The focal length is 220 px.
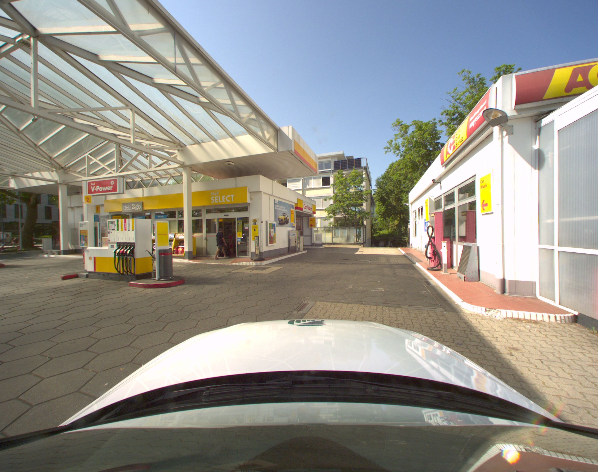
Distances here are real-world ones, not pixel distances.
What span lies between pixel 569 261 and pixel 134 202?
18.5 meters

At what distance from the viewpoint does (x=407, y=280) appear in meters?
6.54

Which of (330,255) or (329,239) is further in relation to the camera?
(329,239)

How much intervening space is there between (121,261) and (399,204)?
115 feet

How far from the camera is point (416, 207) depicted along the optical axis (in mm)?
15837

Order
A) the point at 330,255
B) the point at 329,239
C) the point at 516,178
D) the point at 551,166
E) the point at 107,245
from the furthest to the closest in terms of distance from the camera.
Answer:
the point at 329,239 > the point at 330,255 > the point at 107,245 > the point at 516,178 > the point at 551,166

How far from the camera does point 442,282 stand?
5851 millimetres

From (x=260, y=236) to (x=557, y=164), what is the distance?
10.2 m

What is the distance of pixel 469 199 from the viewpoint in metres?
6.41

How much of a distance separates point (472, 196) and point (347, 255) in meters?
8.29

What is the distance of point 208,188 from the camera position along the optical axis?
40.2ft

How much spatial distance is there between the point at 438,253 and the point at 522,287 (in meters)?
3.43

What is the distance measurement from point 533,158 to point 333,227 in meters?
21.4

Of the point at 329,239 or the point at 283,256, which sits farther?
the point at 329,239

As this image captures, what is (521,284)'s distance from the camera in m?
4.54

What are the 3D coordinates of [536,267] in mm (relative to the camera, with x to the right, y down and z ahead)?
(4597, 640, 4404)

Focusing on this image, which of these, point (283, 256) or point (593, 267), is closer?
point (593, 267)

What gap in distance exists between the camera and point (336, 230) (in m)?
28.6

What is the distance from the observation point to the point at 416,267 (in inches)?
338

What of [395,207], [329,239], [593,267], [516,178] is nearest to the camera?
[593,267]

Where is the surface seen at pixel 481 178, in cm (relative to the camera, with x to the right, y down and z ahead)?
(439, -137, 552)

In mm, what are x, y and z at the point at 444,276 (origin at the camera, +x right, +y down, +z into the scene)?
(4142, 1213, 6578)

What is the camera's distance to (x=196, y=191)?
12344mm
